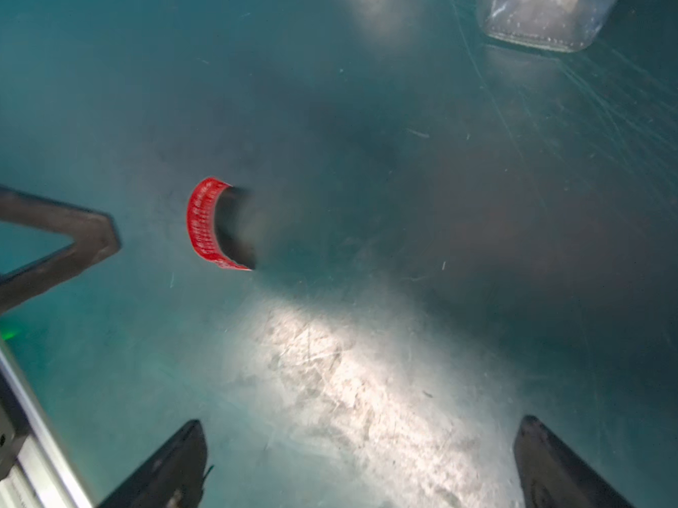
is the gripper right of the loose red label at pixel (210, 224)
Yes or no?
Yes.
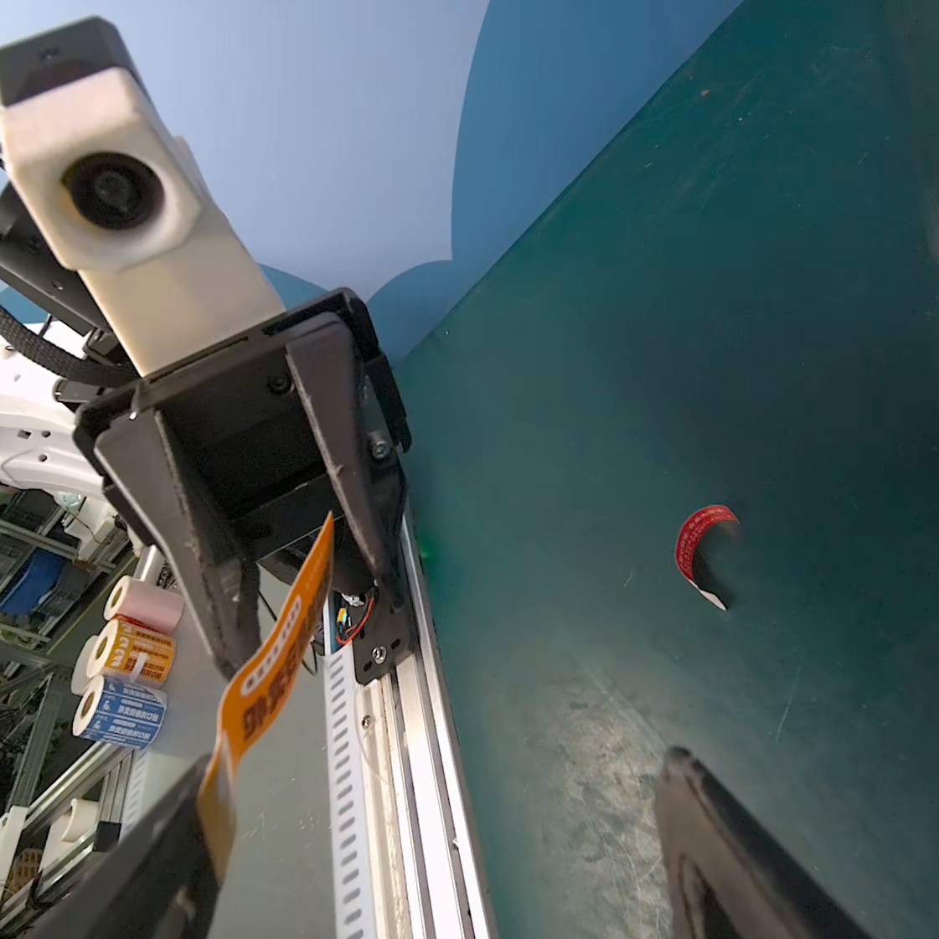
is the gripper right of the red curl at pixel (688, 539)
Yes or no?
No.
